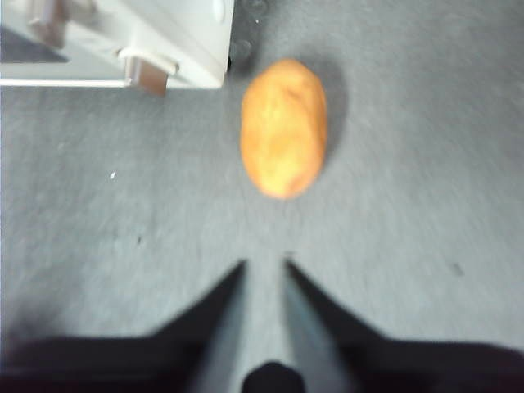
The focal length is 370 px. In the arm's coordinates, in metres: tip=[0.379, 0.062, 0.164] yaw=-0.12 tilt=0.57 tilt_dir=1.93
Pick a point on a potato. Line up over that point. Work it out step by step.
Potato: pixel (284, 128)
Going straight down, the gripper lands at: (323, 254)
Gap right in the image ≈ -0.017 m
Gap up in the image ≈ 0.082 m
Image right, in the arm's axes = (cos(yaw), sin(yaw)) = (cos(-0.12), sin(-0.12)) = (0.993, -0.120)
Image up, in the arm's axes = (-sin(yaw), cos(yaw)) = (0.120, 0.993)
Move = gap right × image right + gap up × image up = -0.017 × (0.993, -0.120) + 0.082 × (0.120, 0.993) = (-0.007, 0.083) m
Target = tip + move = (0.379, 0.062) + (-0.007, 0.083) = (0.372, 0.145) m
Length of the move = √((-0.007)² + 0.083²) = 0.083 m
Lined up before moving (within 0.02 m)? 0.083 ≥ 0.02, so no
